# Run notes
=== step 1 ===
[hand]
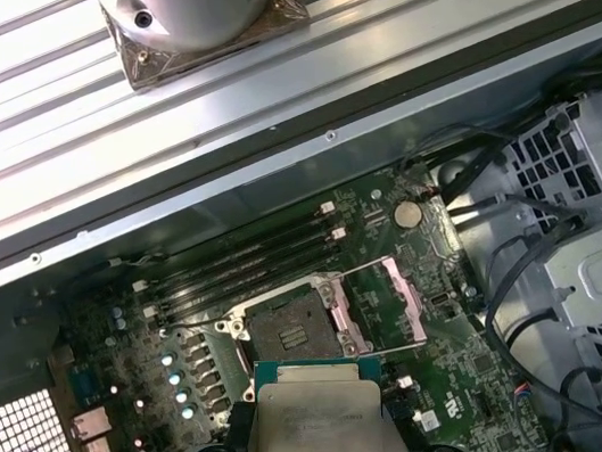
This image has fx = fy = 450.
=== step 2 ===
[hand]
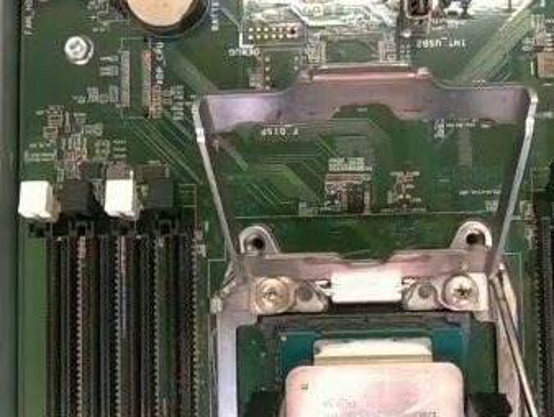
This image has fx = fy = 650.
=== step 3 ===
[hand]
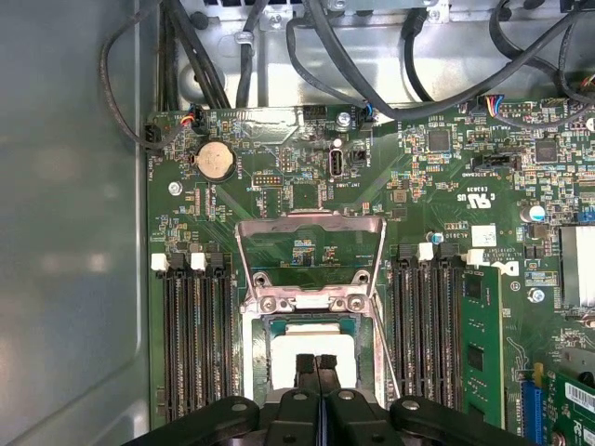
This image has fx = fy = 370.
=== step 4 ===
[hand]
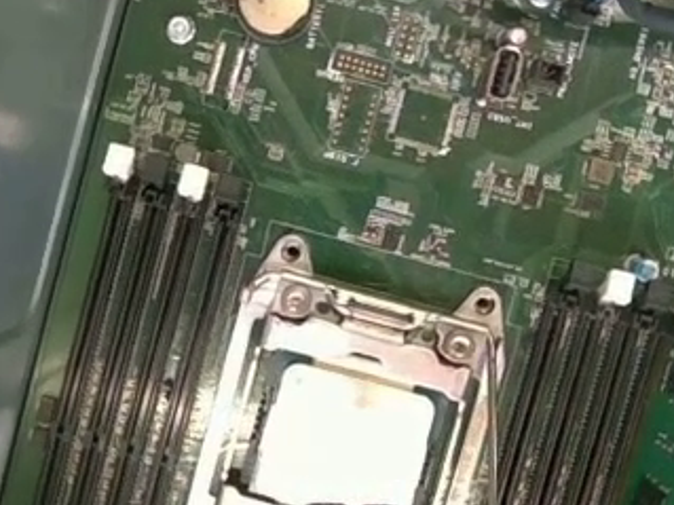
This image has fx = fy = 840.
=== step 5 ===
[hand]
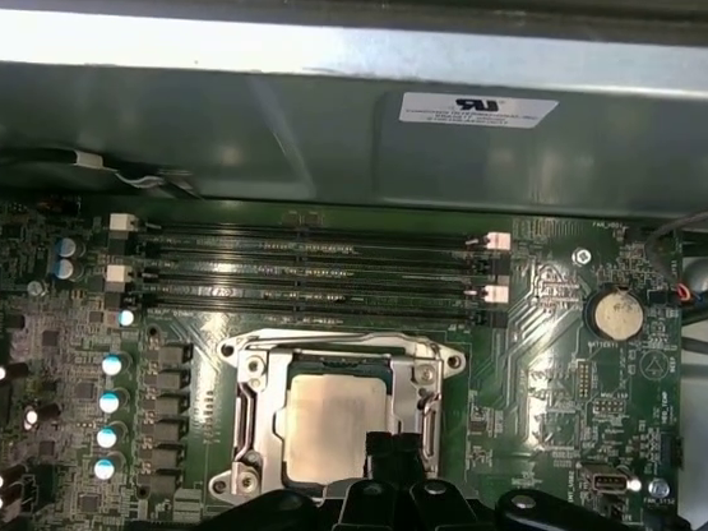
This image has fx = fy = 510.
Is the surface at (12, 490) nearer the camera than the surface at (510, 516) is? no
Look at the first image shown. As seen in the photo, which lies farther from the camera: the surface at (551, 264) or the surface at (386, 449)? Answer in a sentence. My answer is the surface at (551, 264).
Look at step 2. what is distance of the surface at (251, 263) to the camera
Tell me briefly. Roughly 16.7 cm from the viewpoint.
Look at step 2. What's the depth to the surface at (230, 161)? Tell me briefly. Around 17.0 cm.
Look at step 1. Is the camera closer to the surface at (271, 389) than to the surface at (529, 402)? yes
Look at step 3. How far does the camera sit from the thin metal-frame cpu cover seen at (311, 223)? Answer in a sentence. Its depth is about 19.9 cm.
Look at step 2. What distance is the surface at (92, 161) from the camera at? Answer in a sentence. The camera is 17.4 cm from the surface at (92, 161).
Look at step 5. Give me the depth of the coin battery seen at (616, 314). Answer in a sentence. Its depth is about 20.5 cm.
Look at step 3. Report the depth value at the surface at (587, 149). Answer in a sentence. It's 19.9 cm away.
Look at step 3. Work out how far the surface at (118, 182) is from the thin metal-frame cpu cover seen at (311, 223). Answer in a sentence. The distance is about 9.9 cm.
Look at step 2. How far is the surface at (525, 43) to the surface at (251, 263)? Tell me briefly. Straight line: 9.0 cm.
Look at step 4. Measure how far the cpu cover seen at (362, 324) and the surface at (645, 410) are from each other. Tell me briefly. Somewhere around 8.1 cm.
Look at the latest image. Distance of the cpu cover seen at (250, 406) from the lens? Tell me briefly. 20.5 cm, roughly.
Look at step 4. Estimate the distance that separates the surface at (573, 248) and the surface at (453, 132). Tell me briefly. Roughly 4.7 cm.
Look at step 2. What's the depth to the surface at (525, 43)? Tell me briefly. Close to 16.2 cm.
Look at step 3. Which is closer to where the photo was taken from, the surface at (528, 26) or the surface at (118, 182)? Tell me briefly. The surface at (118, 182), it seems.
